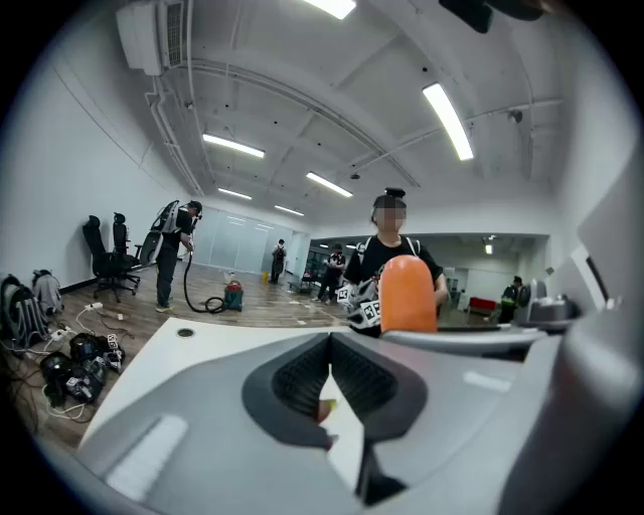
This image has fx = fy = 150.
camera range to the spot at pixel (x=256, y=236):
4.60 meters
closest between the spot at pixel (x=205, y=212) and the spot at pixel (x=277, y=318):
The spot at pixel (x=277, y=318)
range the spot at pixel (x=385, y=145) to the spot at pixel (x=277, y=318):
3.31 meters
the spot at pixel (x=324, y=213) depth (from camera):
5.25 meters
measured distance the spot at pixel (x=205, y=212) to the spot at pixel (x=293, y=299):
3.73 meters
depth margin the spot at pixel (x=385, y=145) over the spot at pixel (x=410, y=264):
1.96 meters
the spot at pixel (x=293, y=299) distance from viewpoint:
3.25 meters
